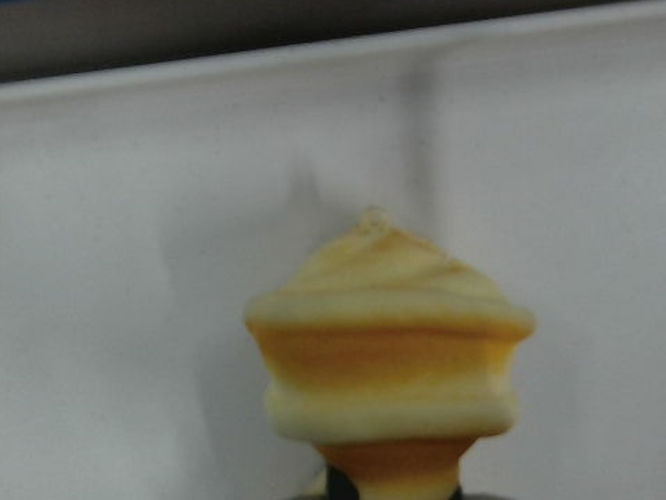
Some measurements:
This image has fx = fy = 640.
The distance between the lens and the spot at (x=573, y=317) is 0.16 m.
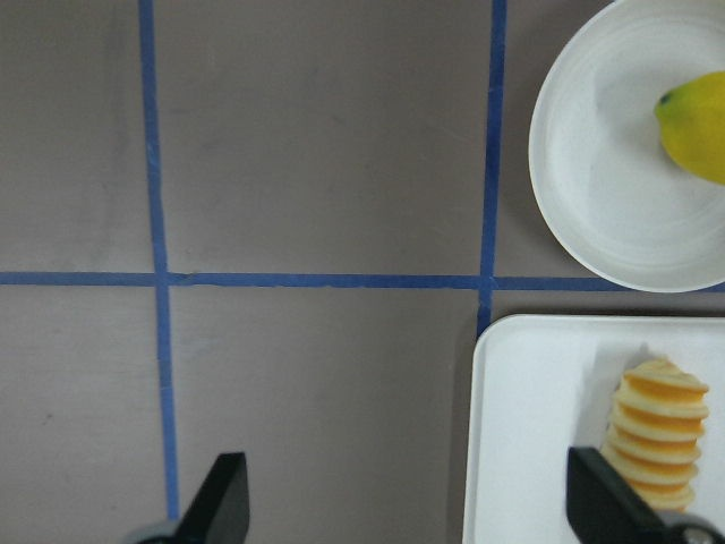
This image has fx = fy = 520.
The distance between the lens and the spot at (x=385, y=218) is 0.38 m.
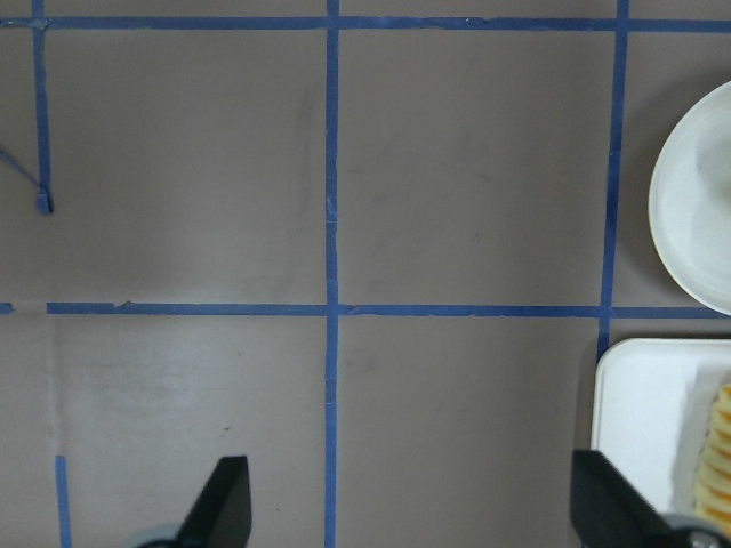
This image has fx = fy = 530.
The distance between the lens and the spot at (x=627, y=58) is 0.44 m.
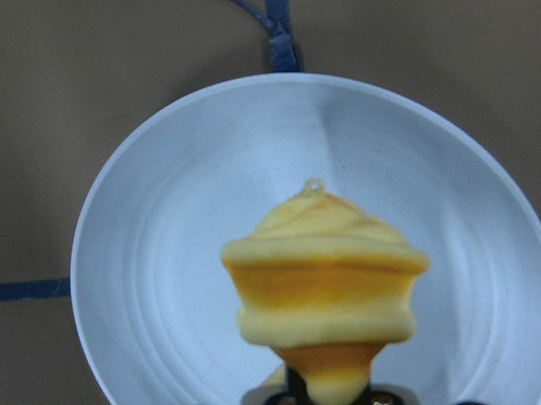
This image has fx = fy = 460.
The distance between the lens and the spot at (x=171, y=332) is 0.23 m.
